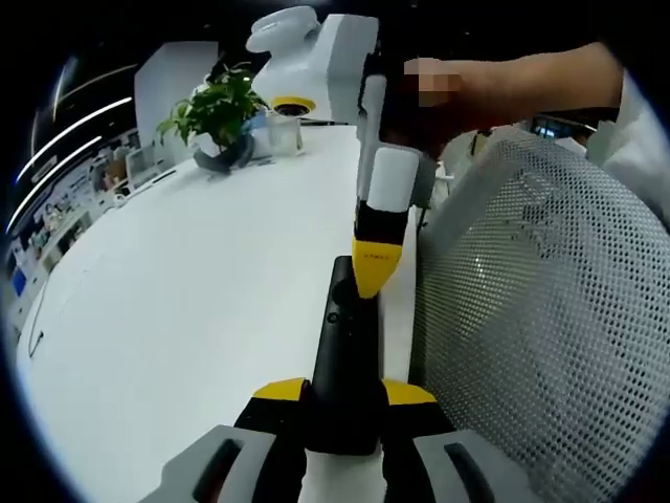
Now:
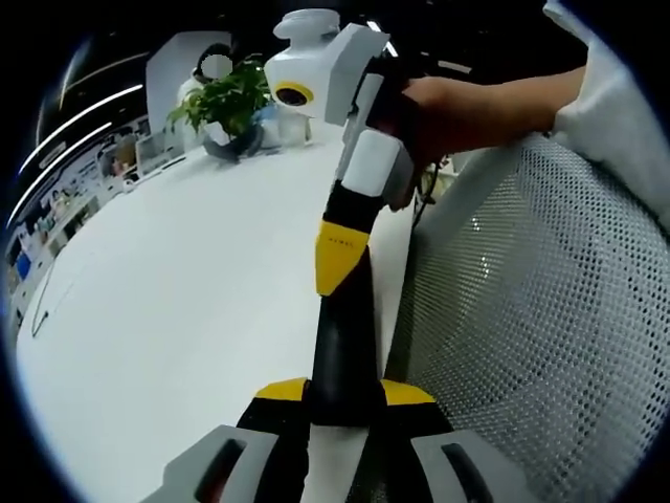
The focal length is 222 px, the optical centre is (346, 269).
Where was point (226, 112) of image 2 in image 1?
[216, 122]
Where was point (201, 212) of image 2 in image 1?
[195, 226]
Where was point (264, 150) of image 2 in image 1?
[255, 160]
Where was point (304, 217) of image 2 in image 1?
[303, 228]
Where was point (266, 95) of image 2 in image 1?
[256, 105]
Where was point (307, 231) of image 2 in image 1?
[308, 242]
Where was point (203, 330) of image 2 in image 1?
[207, 354]
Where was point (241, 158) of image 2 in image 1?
[232, 169]
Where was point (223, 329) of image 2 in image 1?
[229, 352]
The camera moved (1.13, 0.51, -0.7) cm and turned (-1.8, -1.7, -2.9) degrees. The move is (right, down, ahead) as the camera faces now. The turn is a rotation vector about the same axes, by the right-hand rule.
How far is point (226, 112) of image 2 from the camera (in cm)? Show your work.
Match in image 1: (216, 122)
Lens distortion: too large to triangulate
Depth by eye ≈ 44.1 cm
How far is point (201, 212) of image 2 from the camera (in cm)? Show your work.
Match in image 1: (195, 226)
Lens distortion: too large to triangulate
Depth by eye ≈ 28.6 cm
